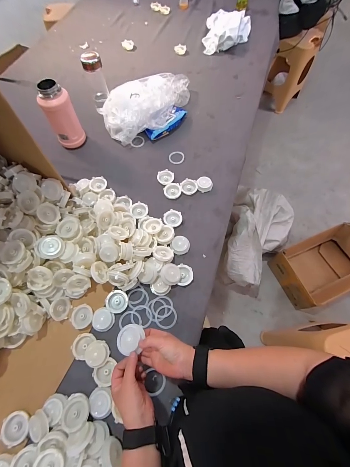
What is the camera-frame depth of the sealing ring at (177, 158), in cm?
81.5
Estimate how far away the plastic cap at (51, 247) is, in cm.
55.7
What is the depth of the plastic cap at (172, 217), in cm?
69.7
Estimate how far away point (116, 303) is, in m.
0.58
